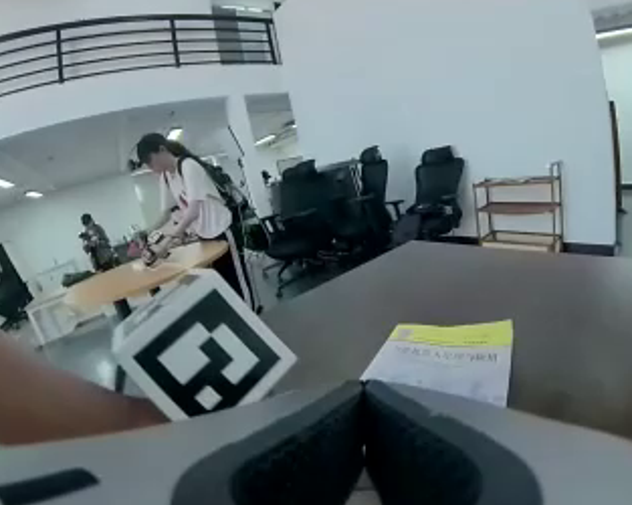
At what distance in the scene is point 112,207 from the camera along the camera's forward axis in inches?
266.21

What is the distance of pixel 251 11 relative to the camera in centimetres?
564.4

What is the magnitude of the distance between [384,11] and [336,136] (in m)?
1.657

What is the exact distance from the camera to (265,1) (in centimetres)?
563.1

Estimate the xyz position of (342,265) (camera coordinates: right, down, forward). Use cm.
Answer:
(27.3, 14.0, 319.4)

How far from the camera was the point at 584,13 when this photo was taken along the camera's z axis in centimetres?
134.4

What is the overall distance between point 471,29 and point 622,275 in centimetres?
273.7

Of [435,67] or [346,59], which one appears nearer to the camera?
[435,67]

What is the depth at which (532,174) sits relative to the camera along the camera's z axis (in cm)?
211.0

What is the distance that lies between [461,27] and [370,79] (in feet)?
3.954

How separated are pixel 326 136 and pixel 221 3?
4.401 meters

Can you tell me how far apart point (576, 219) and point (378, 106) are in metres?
2.364

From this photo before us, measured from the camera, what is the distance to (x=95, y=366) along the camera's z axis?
7.895ft

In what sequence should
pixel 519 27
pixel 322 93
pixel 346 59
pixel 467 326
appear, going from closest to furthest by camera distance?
pixel 467 326 → pixel 519 27 → pixel 346 59 → pixel 322 93

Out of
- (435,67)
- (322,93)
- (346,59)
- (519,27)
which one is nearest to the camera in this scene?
(519,27)

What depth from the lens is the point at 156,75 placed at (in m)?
3.421

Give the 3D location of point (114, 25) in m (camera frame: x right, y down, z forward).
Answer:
(-2.772, -2.894, 3.118)

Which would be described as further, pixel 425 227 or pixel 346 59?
pixel 346 59

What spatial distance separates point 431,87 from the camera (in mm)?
2602

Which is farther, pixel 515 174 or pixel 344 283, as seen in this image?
pixel 515 174

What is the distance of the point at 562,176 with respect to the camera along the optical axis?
1913 millimetres

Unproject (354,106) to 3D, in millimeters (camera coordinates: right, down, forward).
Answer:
(436, -1795, 3464)

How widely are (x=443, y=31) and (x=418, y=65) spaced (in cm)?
41.7
